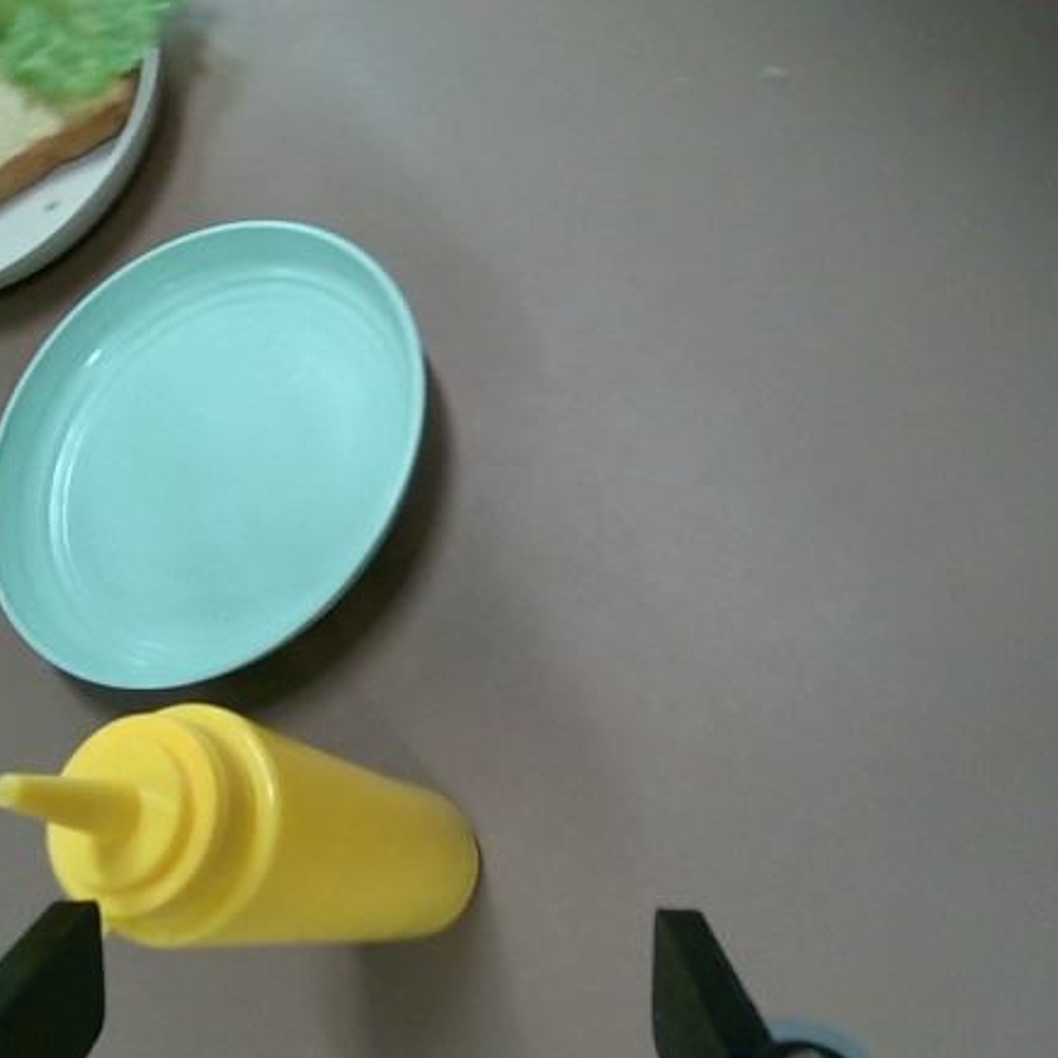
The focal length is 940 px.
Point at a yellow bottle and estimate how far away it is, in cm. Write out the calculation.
Pixel: (212, 831)
Endpoints: (232, 715), (238, 943)
Size in the image = √((238 − 232)² + (943 − 715)²) = 228 px
True size ≈ 4.5 cm
Distance = focal length × true size ÷ size in the image = 940 × 4.5 ÷ 228 = 18.6 cm
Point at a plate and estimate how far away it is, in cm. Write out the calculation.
Pixel: (207, 442)
Endpoints: (23, 636), (385, 274)
Size in the image = √((385 − 23)² + (636 − 274)²) = 512 px
True size ≈ 19.6 cm
Distance = focal length × true size ÷ size in the image = 940 × 19.6 ÷ 512 = 36.0 cm
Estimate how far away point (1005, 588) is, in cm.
27.3
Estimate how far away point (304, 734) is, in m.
0.335
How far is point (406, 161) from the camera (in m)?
0.406
